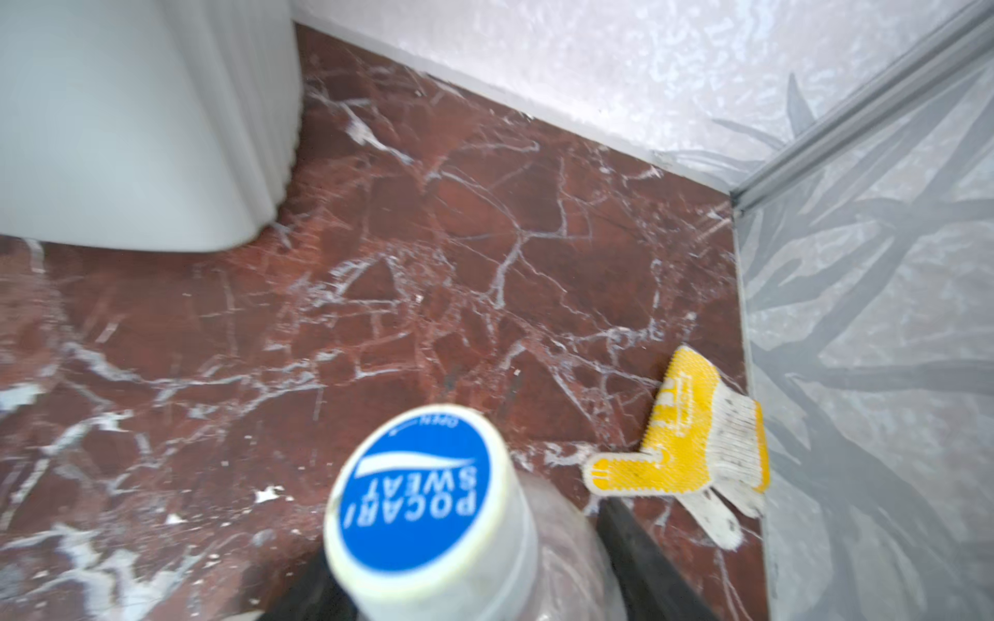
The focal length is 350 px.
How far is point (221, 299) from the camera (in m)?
0.259
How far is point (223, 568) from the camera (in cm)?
21.2
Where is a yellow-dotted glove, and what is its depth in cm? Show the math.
Location: (702, 451)
Edges: (648, 425), (759, 514)
Span in the image = √((759 − 648)² + (514 − 425)²) = 142 px
Physical span ≈ 12.0 cm
Distance from the camera = focal length × physical span / span in the image = 350 × 12.0 / 142 = 29.6 cm
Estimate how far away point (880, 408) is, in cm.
30.7
